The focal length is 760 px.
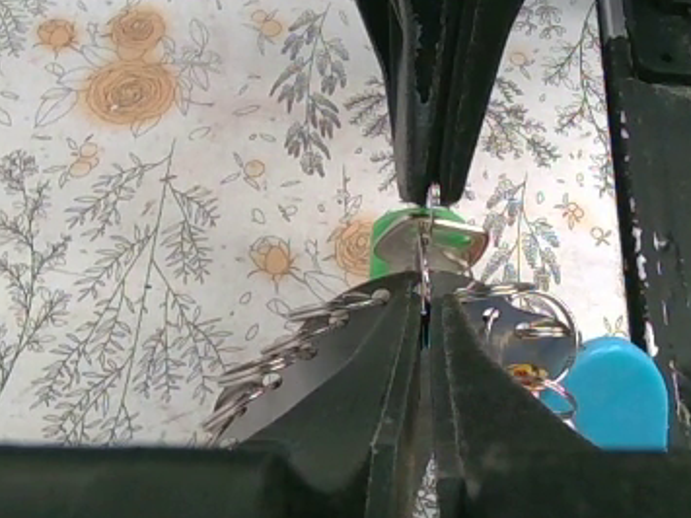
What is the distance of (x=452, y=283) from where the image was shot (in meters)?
0.16

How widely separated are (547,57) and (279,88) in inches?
5.47

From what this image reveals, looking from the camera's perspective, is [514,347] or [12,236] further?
[12,236]

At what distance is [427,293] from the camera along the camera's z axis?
153mm

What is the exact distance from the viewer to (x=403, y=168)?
15.0 cm

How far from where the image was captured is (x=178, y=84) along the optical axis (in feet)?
1.23

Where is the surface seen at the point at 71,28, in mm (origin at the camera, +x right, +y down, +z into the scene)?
(-137, -117, 392)

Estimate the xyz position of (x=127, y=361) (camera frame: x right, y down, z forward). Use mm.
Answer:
(-83, 39, 306)

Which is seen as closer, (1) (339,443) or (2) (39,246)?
(1) (339,443)

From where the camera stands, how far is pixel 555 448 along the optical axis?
7.6 centimetres

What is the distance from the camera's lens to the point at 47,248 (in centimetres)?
33.1

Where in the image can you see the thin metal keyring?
[427,250]

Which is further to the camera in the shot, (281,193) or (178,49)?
(178,49)

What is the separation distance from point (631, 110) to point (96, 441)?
11.01 inches

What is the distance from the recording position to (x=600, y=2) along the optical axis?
40.2 cm

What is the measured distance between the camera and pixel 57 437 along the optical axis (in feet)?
0.96

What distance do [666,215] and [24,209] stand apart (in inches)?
11.14

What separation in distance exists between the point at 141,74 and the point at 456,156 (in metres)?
0.27
